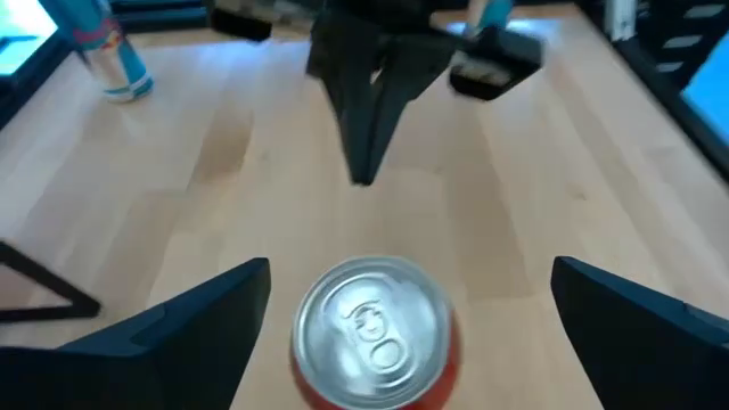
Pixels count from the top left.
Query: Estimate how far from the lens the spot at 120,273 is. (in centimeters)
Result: 28.8
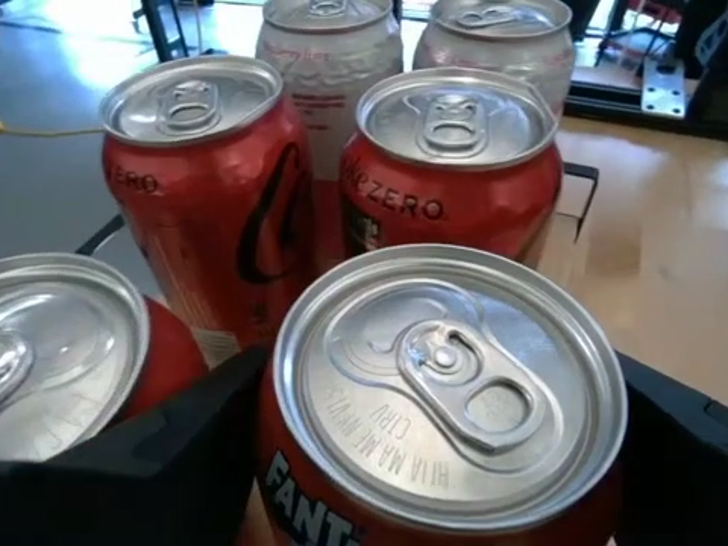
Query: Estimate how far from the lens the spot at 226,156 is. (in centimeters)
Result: 13.5
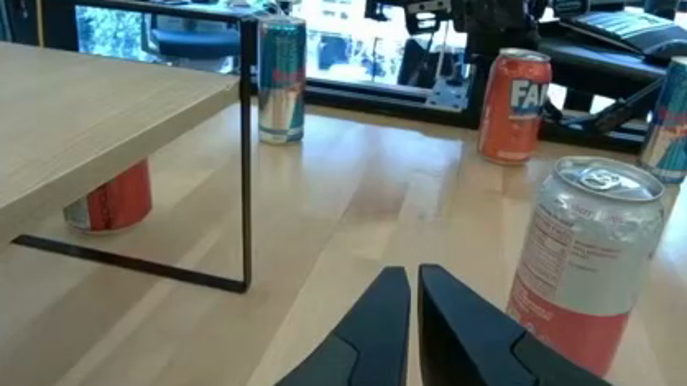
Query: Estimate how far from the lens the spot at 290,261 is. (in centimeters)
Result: 39.9
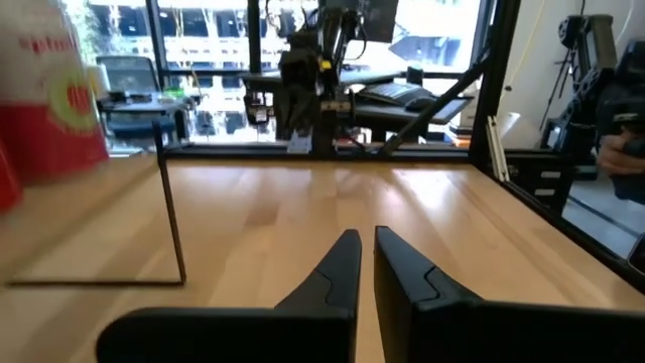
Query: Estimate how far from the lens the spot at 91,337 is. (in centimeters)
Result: 28.6
